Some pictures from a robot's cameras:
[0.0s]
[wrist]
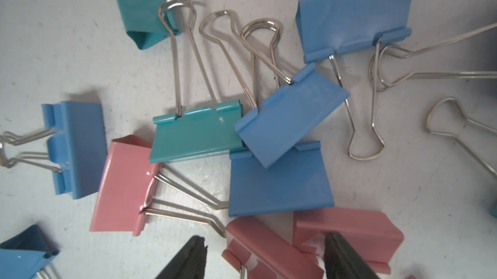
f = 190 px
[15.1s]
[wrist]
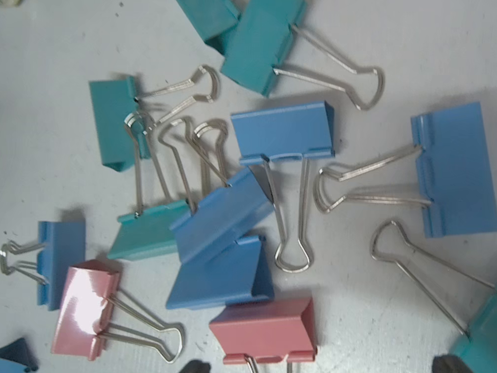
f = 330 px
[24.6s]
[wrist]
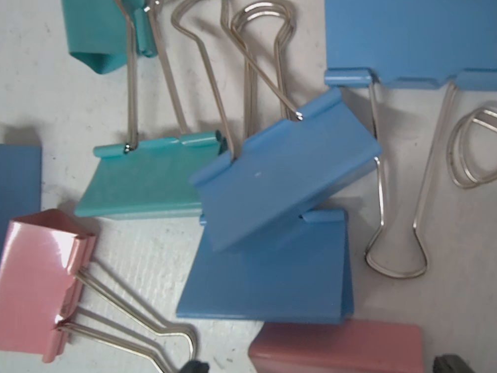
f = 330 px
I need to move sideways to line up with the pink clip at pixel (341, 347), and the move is 0.3 inches to the right.
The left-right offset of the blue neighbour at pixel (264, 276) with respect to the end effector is 0.5 inches to the left.
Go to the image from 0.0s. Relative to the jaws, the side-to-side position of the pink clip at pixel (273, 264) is 0.2 inches to the right.
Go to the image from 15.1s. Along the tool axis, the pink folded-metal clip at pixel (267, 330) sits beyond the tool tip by 1.8 inches.
